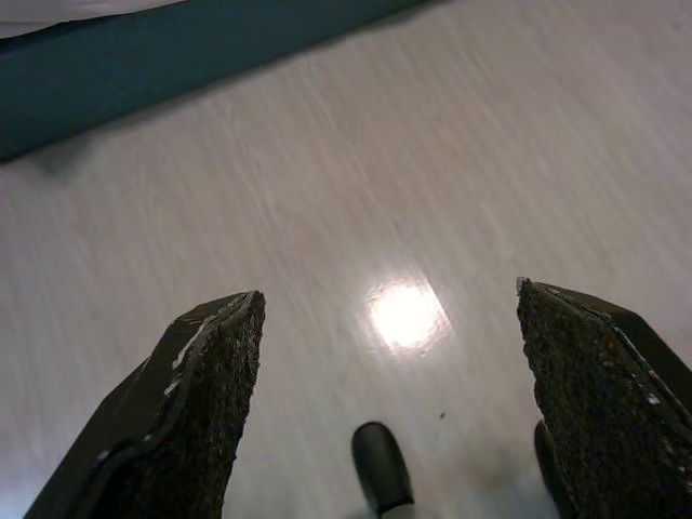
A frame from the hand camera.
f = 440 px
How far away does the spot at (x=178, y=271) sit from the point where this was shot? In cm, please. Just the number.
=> 70.3
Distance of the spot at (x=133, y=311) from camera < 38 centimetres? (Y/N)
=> N
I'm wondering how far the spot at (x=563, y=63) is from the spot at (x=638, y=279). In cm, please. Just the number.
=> 43.3
